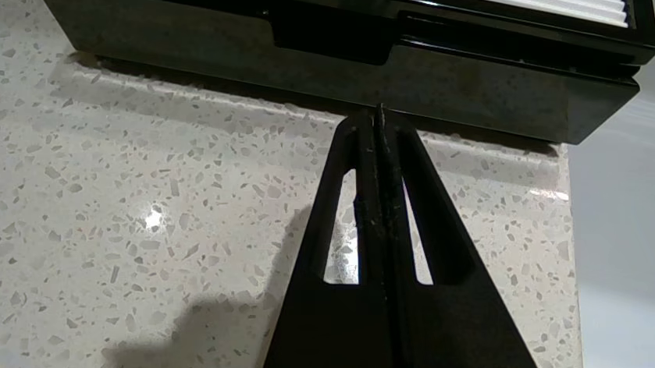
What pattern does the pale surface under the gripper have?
Scattered grey speckles and chips
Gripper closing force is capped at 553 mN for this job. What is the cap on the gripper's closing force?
553 mN
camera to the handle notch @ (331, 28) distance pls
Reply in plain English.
Along the camera's viewing axis, the handle notch @ (331, 28) is 0.175 meters out.
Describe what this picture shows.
A black gripper points over a speckled pale countertop towards a glossy black box-like object with a white ribbed part on top.
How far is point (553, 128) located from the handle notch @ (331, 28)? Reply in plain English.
The straight-line distance between point (553, 128) and the handle notch @ (331, 28) is 0.097 meters.
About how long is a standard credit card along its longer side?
A standard credit card is about 8.6 centimetres long.
